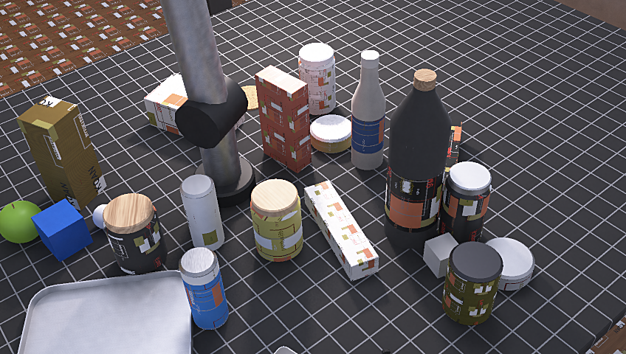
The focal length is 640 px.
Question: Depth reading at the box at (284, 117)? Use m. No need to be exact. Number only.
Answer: 1.12

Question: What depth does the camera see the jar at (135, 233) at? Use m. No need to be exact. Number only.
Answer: 0.97

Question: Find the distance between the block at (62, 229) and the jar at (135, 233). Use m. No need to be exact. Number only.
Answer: 0.15

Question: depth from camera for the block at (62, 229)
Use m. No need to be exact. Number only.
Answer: 1.03

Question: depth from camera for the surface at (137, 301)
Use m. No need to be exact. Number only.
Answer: 0.99

